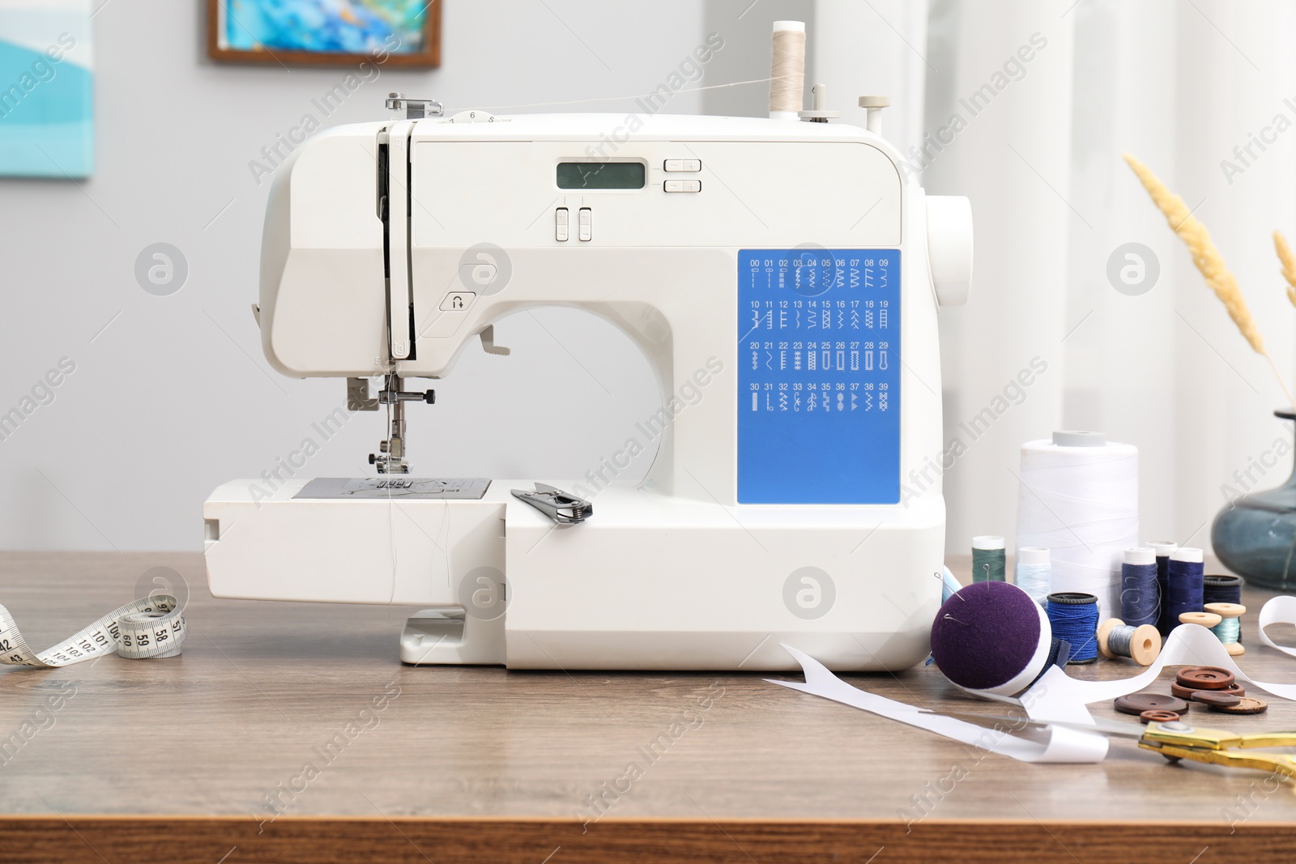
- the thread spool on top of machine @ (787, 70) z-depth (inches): 37.1
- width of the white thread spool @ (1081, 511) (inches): 2.5
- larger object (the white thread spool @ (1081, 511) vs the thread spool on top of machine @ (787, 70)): white thread spool
